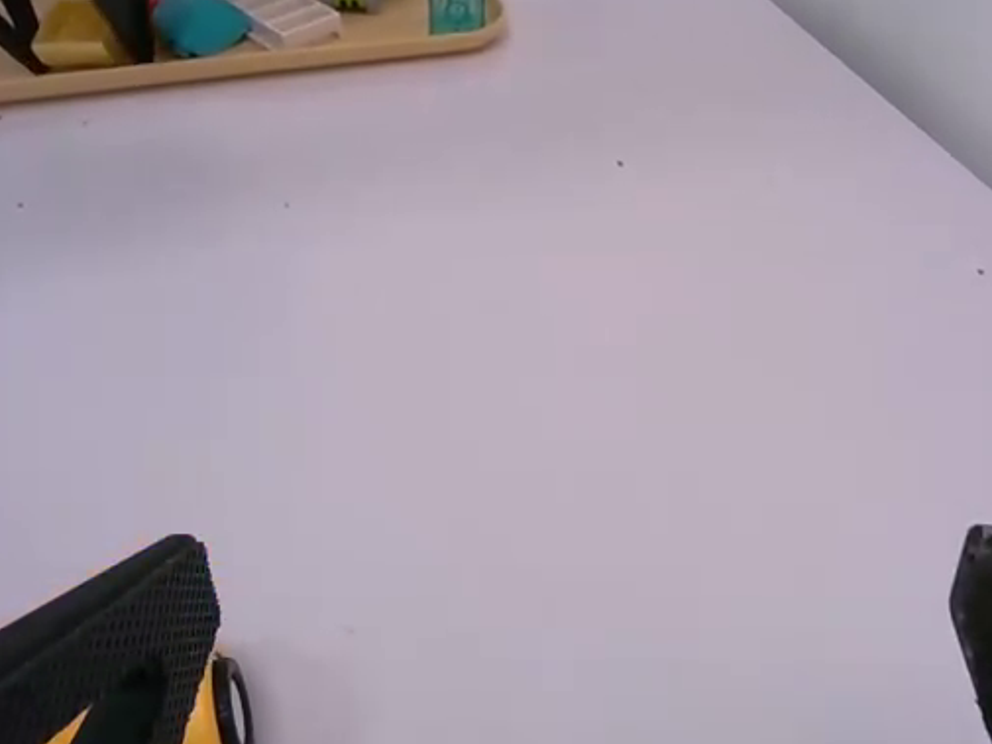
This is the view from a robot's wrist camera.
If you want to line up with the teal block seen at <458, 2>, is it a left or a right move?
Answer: Hmm, left.
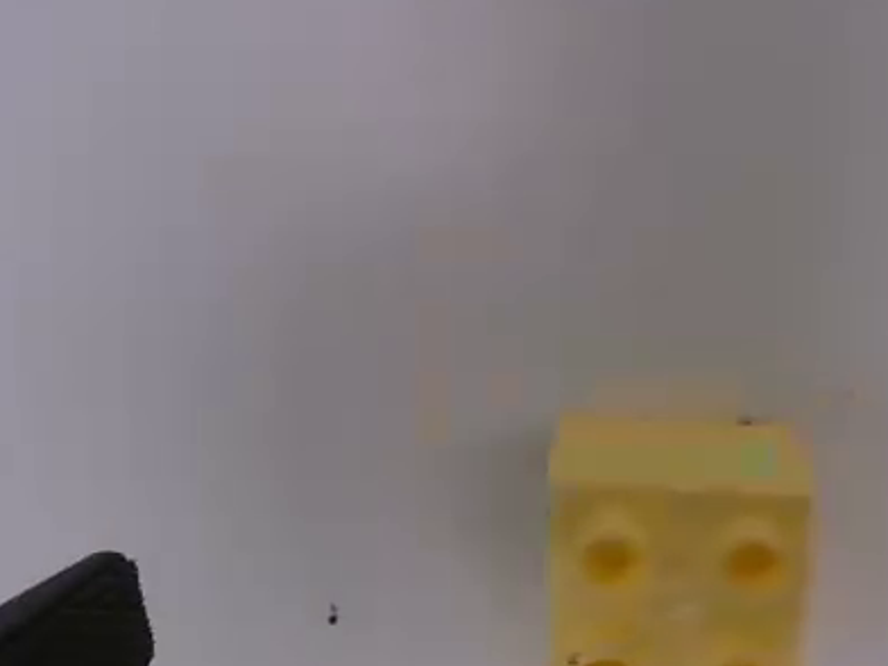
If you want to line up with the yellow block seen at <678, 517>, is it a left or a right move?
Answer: Hmm, right.
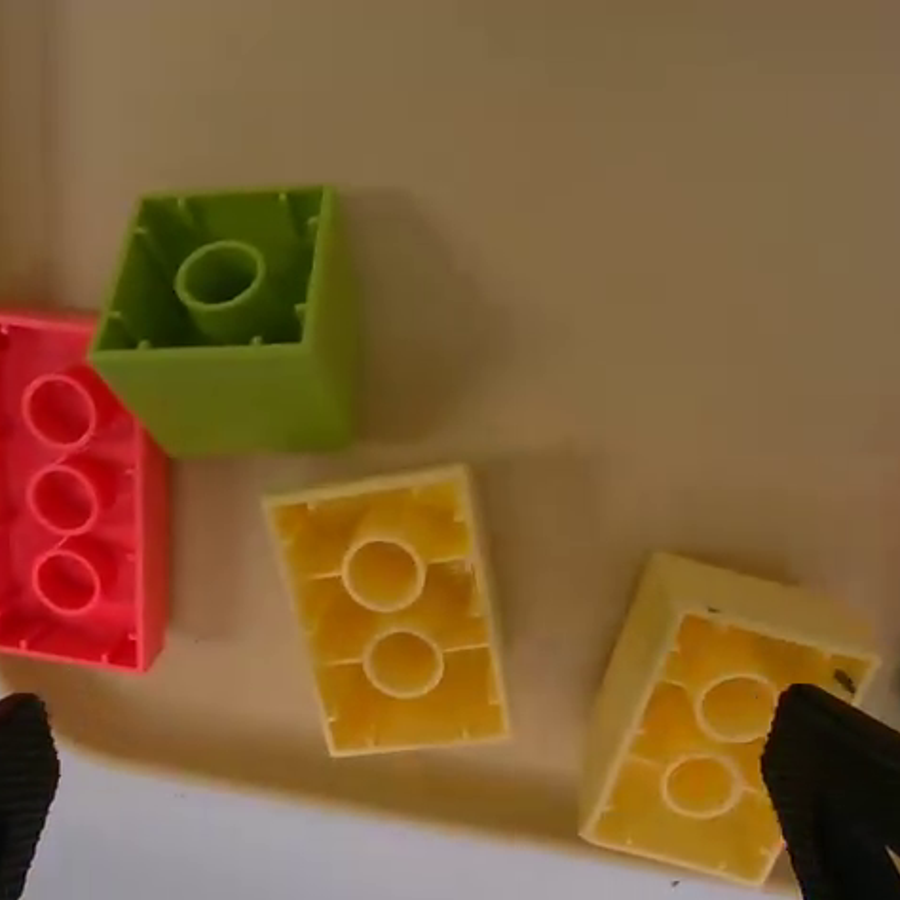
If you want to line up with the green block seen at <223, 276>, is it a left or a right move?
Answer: Hmm, left.
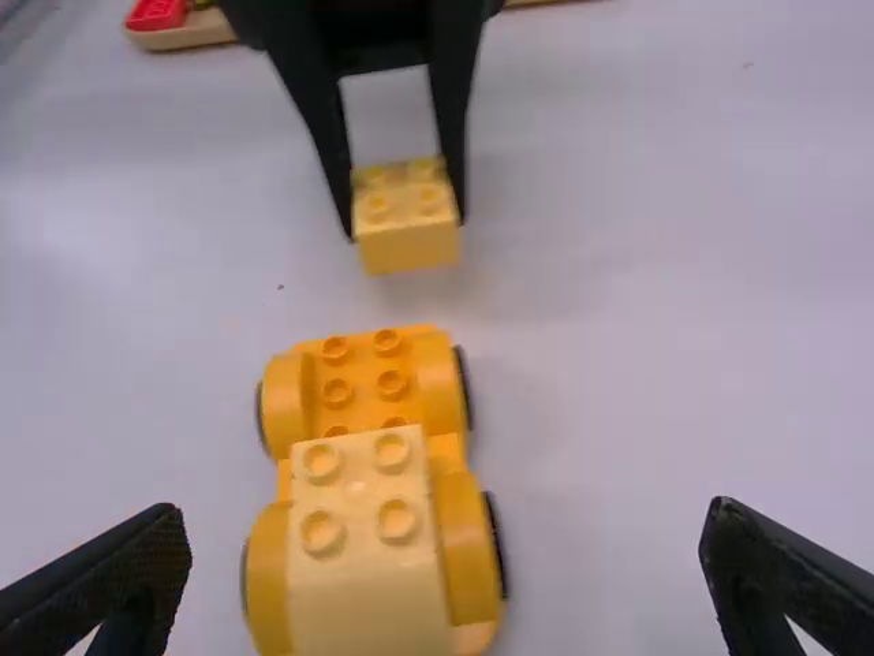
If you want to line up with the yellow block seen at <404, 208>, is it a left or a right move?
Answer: Hmm, left.
